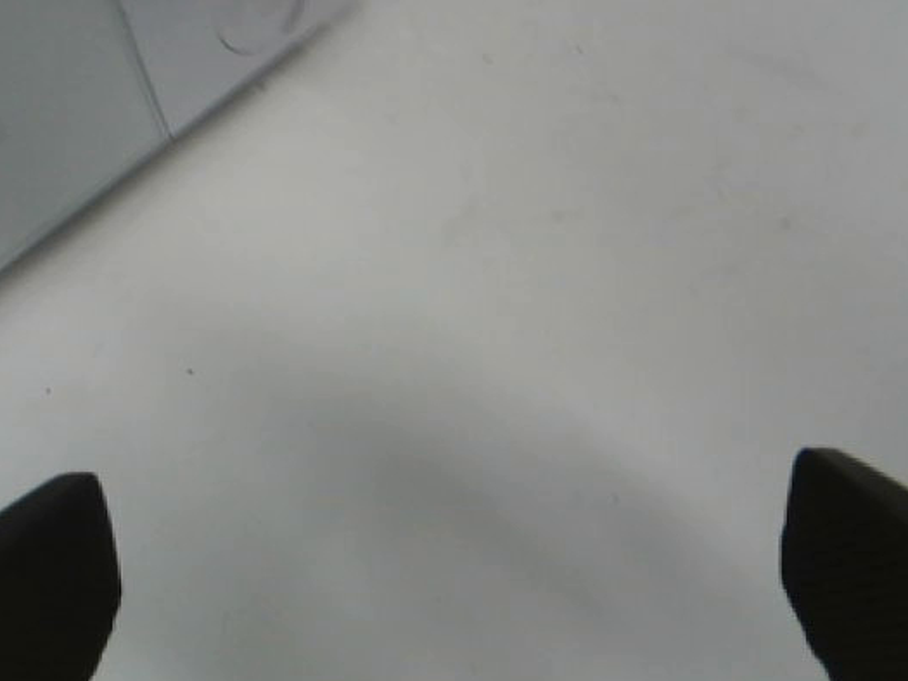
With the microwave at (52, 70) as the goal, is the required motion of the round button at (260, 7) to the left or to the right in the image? left
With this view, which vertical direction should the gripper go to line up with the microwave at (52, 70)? up
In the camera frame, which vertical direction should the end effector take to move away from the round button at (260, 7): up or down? down
